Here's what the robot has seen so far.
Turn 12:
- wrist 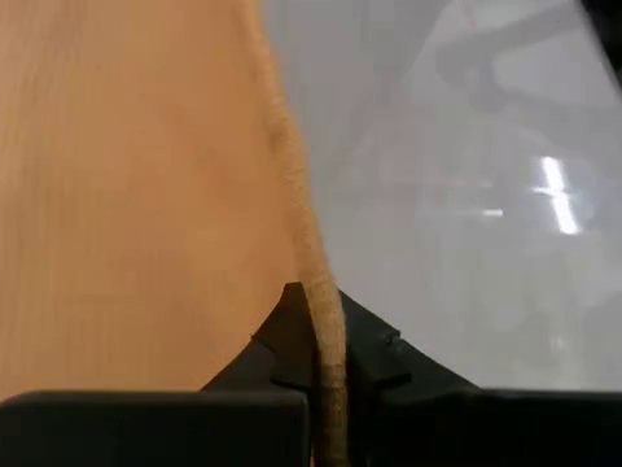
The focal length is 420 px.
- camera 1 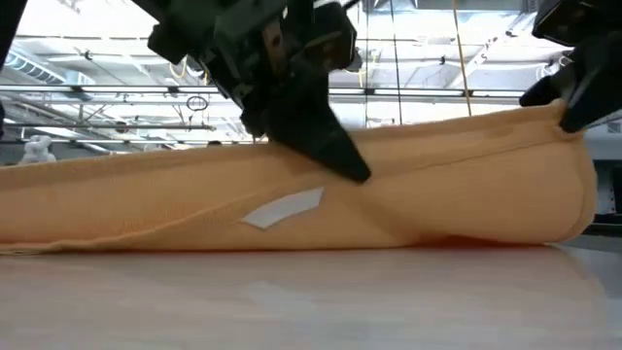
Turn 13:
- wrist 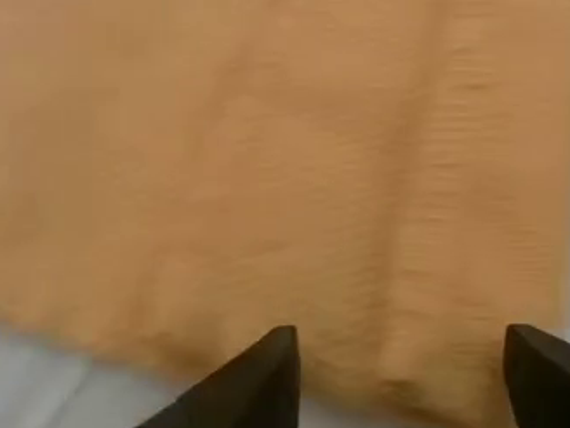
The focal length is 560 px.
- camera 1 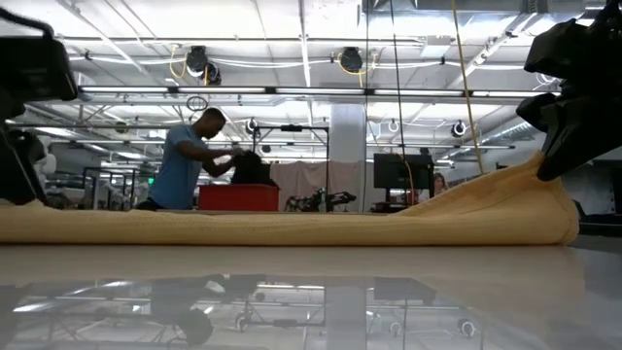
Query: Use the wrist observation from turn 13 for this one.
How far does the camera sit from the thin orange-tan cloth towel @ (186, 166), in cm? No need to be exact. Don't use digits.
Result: fourteen centimetres
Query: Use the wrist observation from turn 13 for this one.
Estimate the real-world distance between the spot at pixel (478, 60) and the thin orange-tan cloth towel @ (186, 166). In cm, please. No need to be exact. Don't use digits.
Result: eight centimetres
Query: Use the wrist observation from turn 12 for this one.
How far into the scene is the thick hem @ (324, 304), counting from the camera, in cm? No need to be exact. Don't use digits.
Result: nine centimetres
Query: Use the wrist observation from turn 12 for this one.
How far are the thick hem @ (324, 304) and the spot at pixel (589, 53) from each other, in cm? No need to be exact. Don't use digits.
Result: twenty-nine centimetres
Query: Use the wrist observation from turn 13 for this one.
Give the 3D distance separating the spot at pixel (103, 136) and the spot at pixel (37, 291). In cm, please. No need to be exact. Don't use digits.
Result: four centimetres
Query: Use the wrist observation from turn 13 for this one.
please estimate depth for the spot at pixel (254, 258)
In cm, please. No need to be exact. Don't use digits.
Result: thirteen centimetres
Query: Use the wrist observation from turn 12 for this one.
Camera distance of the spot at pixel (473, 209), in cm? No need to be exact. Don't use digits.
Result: twenty centimetres
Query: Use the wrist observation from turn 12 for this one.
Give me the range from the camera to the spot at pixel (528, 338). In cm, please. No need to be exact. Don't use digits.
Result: eighteen centimetres
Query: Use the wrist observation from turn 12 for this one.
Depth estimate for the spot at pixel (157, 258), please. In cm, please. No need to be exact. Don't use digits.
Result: fifteen centimetres
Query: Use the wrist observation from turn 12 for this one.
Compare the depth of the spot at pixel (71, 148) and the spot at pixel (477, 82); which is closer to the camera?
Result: the spot at pixel (71, 148)
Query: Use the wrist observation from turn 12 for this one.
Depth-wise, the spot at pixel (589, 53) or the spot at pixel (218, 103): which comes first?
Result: the spot at pixel (218, 103)
